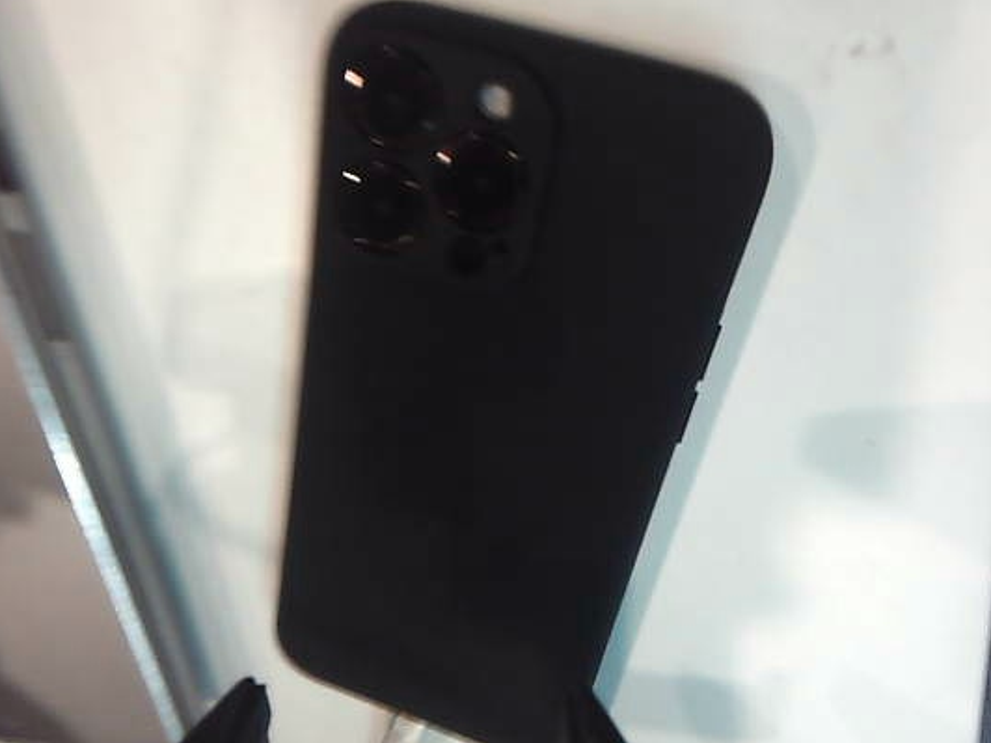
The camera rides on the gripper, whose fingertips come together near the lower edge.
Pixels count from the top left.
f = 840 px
- Left or right: which way must the jaws travel to line up with the phone at x=516, y=390?
- Right, judging by the image.
